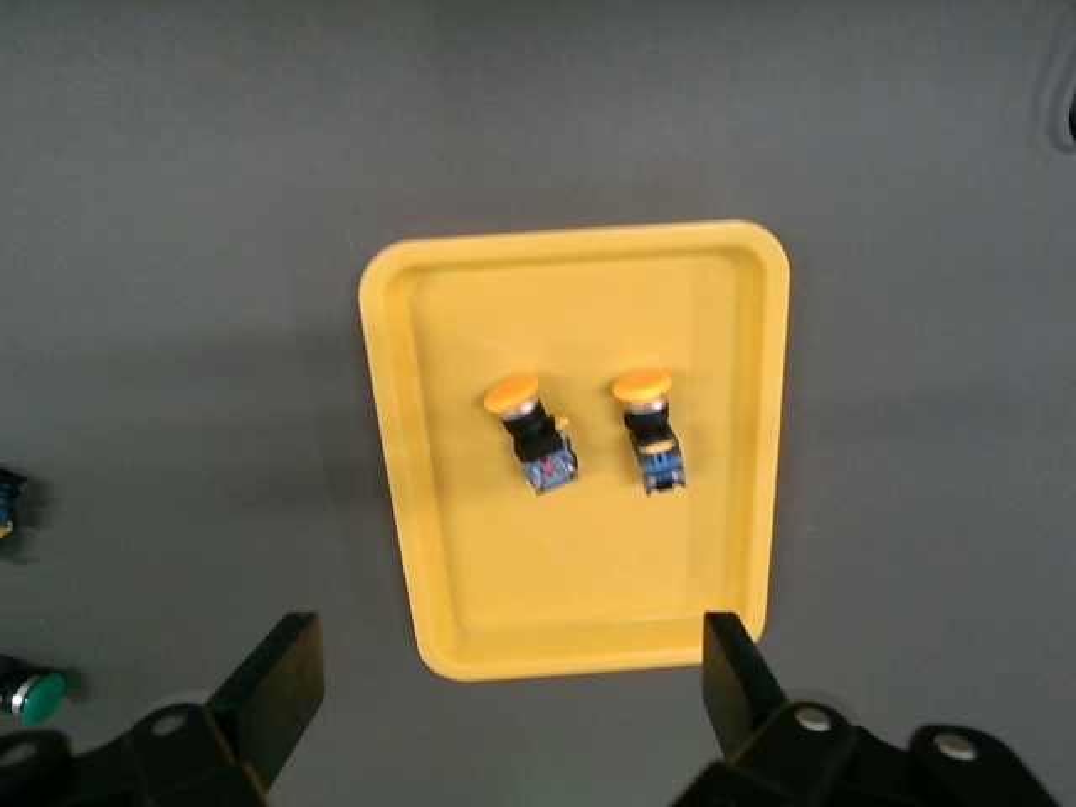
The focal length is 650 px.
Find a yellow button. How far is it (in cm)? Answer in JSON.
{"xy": [636, 387], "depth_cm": 42.2}
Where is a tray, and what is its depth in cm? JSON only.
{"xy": [592, 575], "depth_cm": 50.5}
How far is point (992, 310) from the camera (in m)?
0.44
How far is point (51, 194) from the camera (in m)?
0.40
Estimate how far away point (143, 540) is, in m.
0.49
